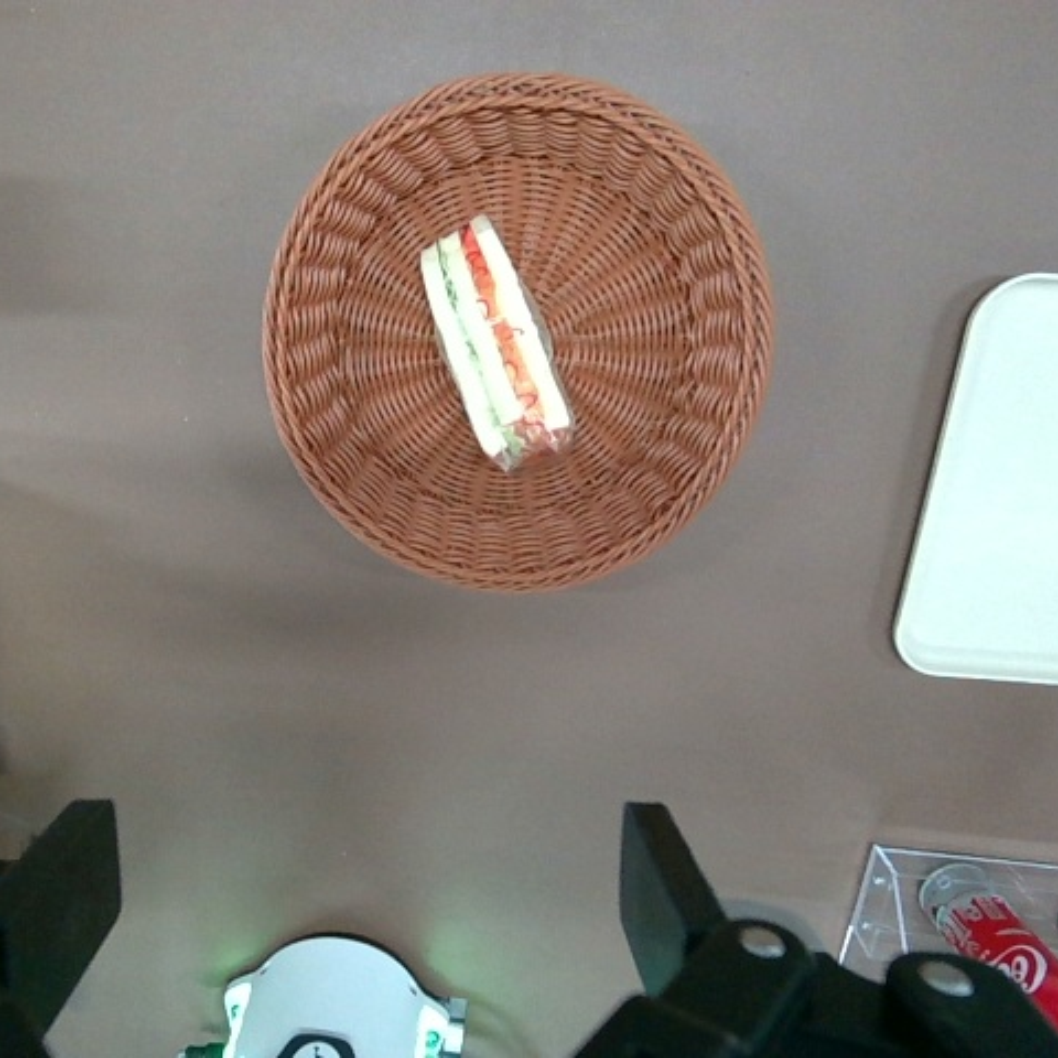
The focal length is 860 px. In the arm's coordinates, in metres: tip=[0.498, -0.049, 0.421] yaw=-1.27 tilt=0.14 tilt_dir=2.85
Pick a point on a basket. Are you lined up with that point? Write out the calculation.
Basket: pixel (369, 430)
Going straight down, the gripper lands at: (466, 445)
Error right in the image ≈ -0.064 m
Error up in the image ≈ 0.010 m
Image right, in the arm's axes = (cos(yaw), sin(yaw)) = (cos(-1.27), sin(-1.27)) = (0.296, -0.955)
Image up, in the arm's axes = (-sin(yaw), cos(yaw)) = (0.955, 0.296)
Move = error right × image right + error up × image up = -0.064 × (0.296, -0.955) + 0.010 × (0.955, 0.296) = (-0.009, 0.064) m
New position = tip + move = (0.498, -0.049) + (-0.009, 0.064) = (0.489, 0.015) m
Length of the move = √((-0.009)² + 0.064²) = 0.065 m
Lined up (within 0.02 m)? 0.065 ≥ 0.02, so no
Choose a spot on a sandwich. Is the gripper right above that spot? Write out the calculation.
Sandwich: pixel (499, 349)
Going straight down, the gripper lands at: (466, 445)
Error right in the image ≈ 0.021 m
Error up in the image ≈ 0.067 m
Image right, in the arm's axes = (cos(yaw), sin(yaw)) = (cos(-1.27), sin(-1.27)) = (0.296, -0.955)
Image up, in the arm's axes = (-sin(yaw), cos(yaw)) = (0.955, 0.296)
Move = error right × image right + error up × image up = 0.021 × (0.296, -0.955) + 0.067 × (0.955, 0.296) = (0.070, 0.000) m
New position = tip + move = (0.498, -0.049) + (0.070, 0.000) = (0.568, -0.049) m
Length of the move = √(0.070² + 0.000²) = 0.070 m
Lined up (within 0.02 m)? 0.070 ≥ 0.02, so no
